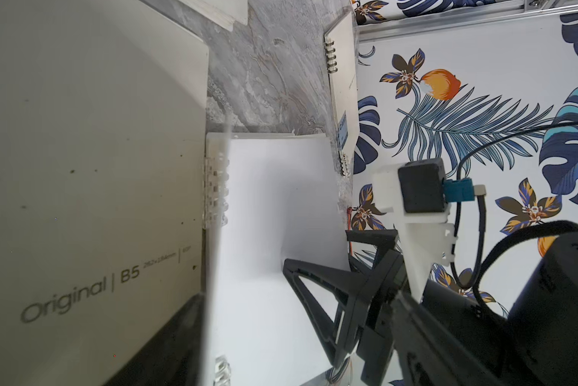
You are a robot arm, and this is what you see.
How far must I push the gripper forward so the fingertips line up with the cover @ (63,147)? (Unit: cm)
Answer:
Approximately 3.0 cm
Need to know: does aligning with the cover require a leftward move of the jaws?
Answer:
Yes
Measure how far the cover sits above or below the gripper's centerline in the wrist view. (Unit: cm)
Answer:
Up by 4.9 cm
